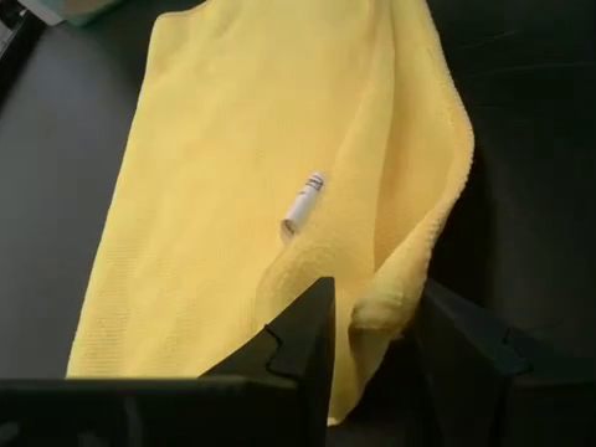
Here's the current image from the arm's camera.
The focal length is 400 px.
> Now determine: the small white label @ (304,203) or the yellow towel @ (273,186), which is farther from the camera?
The yellow towel
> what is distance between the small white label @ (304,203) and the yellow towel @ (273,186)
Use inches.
1.6 in
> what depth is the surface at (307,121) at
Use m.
0.202 m
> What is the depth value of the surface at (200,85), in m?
0.273 m
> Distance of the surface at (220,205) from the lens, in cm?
20.5 cm
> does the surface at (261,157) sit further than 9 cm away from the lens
Yes
